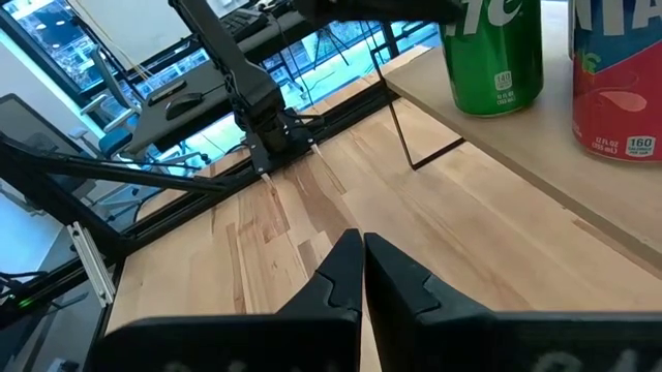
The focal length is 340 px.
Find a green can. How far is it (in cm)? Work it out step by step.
Position in the image: (492, 41)
Edges: (446, 57), (541, 57)
Size in the image = 541 - 446 = 95 px
Real size ≈ 6.3 cm
Depth = focal length × real size / size in the image = 340 × 6.3 / 95 = 22.5 cm
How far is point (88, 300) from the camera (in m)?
2.144
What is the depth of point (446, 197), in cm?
42.1
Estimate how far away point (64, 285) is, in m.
0.626
